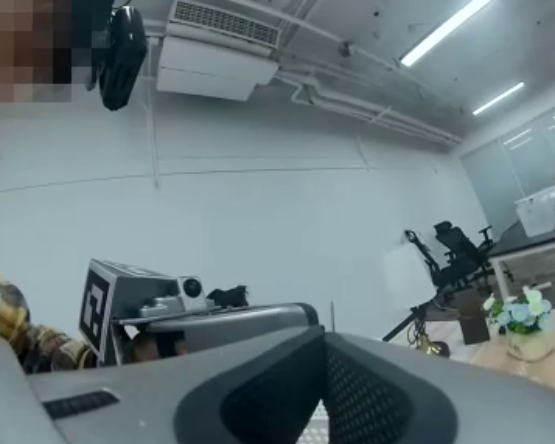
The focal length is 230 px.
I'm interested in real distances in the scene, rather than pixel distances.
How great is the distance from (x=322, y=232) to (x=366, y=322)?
1018 mm

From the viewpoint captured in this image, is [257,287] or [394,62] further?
[394,62]

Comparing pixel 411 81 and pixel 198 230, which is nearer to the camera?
pixel 198 230

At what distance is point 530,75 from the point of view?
2.53 meters

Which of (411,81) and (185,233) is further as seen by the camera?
(411,81)

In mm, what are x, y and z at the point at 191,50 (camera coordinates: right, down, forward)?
(-685, -1236, 1480)

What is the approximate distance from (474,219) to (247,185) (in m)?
4.89

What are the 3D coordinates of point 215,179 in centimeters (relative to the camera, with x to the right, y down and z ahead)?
(-53.2, -35.5, 198.6)

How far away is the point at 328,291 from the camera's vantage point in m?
2.10

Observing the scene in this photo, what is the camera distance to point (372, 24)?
2.10 metres

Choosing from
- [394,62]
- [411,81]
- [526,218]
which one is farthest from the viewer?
[411,81]

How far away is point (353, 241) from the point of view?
95.39 inches

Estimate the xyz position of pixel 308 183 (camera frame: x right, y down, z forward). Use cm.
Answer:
(31.9, -39.8, 241.3)

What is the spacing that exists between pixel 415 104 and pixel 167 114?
4.34 m

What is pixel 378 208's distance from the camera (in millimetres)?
2777

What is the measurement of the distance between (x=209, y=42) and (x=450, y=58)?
3933 millimetres

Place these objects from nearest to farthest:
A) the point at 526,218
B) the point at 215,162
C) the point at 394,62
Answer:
the point at 526,218
the point at 215,162
the point at 394,62

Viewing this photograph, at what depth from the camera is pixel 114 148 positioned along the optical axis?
5.474 ft

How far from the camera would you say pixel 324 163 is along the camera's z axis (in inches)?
103.16

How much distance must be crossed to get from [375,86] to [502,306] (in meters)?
3.36

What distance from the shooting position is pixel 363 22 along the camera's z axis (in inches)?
81.38

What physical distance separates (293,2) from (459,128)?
519.8 cm

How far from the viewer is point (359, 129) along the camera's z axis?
321.4cm
